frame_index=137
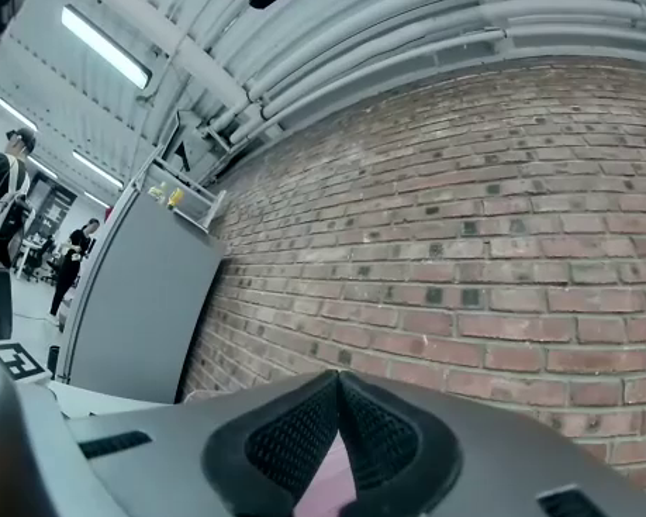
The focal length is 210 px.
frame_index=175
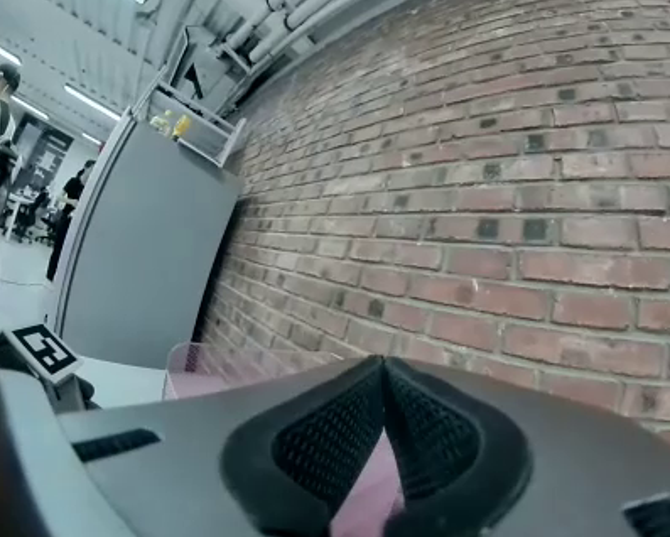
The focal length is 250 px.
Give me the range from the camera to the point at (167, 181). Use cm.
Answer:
roughly 85.6cm
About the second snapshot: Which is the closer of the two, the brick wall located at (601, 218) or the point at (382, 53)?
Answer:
the brick wall located at (601, 218)
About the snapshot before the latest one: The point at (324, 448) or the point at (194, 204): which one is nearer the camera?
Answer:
the point at (324, 448)
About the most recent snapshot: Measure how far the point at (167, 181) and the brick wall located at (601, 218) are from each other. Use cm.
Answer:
roughly 121.0cm
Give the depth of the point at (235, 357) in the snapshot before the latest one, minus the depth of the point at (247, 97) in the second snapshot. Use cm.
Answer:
-129.6cm
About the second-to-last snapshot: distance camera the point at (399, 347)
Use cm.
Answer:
roughly 43.2cm
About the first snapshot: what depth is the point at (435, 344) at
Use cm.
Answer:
roughly 38.8cm
